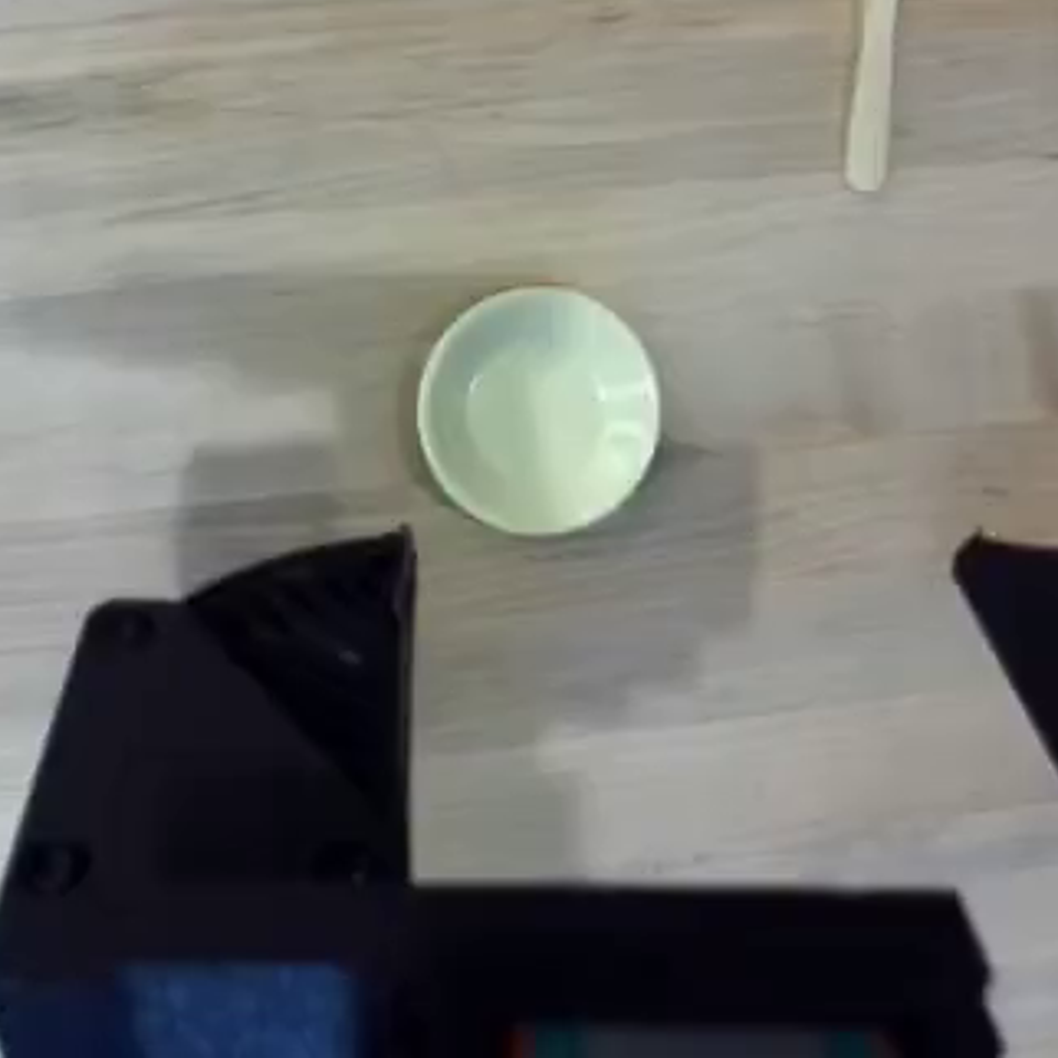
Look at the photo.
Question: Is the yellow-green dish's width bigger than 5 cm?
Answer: Yes

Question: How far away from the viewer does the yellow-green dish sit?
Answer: 39.3 cm

